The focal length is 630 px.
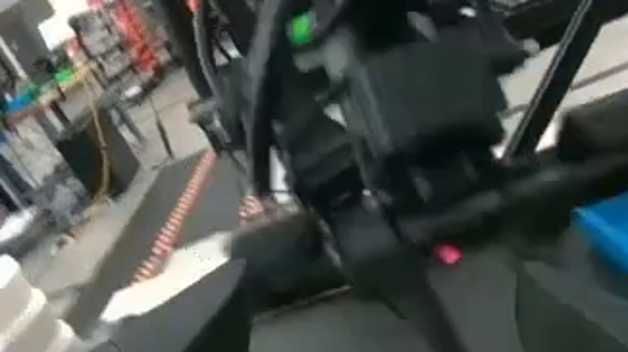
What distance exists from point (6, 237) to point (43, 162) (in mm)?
713

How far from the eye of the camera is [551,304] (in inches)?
3.55

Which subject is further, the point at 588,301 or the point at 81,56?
the point at 81,56

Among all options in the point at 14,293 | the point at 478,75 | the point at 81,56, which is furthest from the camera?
the point at 81,56

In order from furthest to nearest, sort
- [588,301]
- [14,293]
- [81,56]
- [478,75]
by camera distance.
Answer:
[81,56] → [14,293] → [478,75] → [588,301]

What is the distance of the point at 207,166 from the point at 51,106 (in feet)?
4.227

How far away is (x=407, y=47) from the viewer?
21.3cm

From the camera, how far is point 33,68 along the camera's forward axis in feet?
14.368

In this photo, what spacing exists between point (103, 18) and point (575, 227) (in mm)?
4679

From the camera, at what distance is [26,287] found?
1.006 feet

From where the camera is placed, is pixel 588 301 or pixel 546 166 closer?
pixel 588 301

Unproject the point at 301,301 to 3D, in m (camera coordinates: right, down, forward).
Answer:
(-0.013, 0.133, 0.662)

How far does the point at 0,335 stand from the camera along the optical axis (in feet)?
0.969

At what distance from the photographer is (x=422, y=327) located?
237mm

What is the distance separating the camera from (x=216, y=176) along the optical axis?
3742 mm

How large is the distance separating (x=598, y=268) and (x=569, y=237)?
5.3cm

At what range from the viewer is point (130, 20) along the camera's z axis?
4.797 m

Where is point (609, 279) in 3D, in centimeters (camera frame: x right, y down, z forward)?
(23.3, 8.2, 48.3)

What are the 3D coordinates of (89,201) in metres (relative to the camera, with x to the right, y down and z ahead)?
(-1.516, 0.170, 4.255)

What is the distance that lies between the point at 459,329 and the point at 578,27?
0.279 meters

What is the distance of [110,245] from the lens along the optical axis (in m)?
3.541

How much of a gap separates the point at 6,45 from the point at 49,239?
1389 mm
